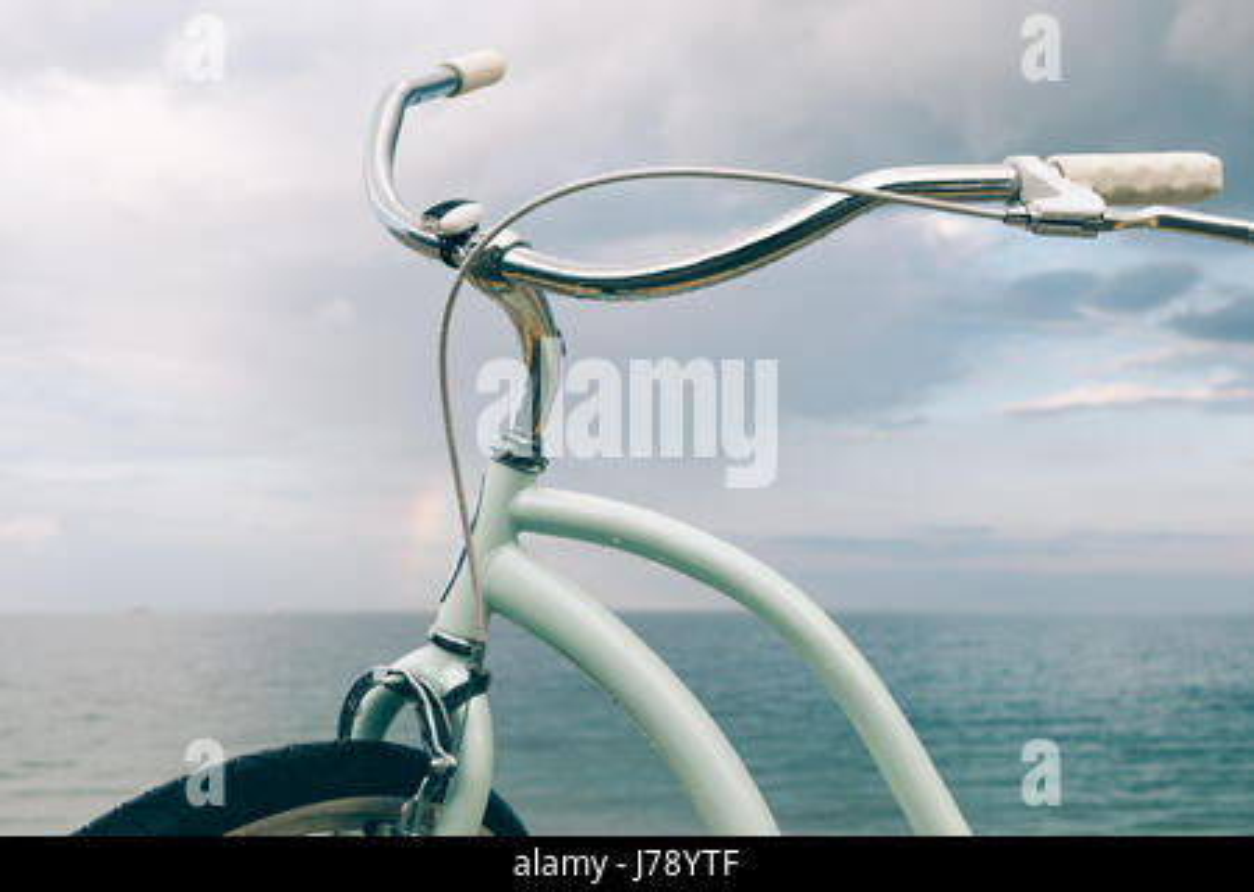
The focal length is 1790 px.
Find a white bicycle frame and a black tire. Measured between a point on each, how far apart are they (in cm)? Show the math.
White bicycle frame: at (639, 662), depth: about 123.8 cm
Black tire: at (293, 793), depth: about 114.0 cm
Difference across the image: about 23.2 cm
Depth difference = 123.8 - 114.0 = 9.8 cm
Straight-line distance = sqrt(difference across the image^2 + depth difference^2) = sqrt(23.2^2 + 9.8^2) = 25.2 cm
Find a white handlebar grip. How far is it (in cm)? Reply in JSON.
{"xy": [1146, 177], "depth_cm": 117.0}
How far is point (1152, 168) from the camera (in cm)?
117.1
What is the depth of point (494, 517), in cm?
127.7
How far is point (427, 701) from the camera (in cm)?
120.7
